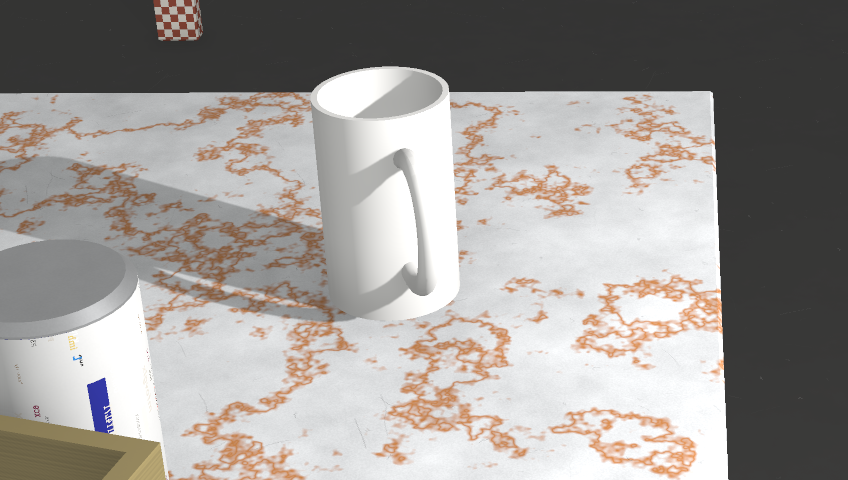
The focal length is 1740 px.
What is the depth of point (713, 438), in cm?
74.0
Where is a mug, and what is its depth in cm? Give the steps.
Position in the image: (387, 191)
Opposite edges: (378, 67), (392, 320)
Size in the image = sqrt((392 - 378)**2 + (320 - 67)**2) = 253 px
True size ~ 12.4 cm
Distance = focal length * true size / size in the image = 1740 * 12.4 / 253 = 85.3 cm
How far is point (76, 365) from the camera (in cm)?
64.9
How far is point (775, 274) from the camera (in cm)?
212.6
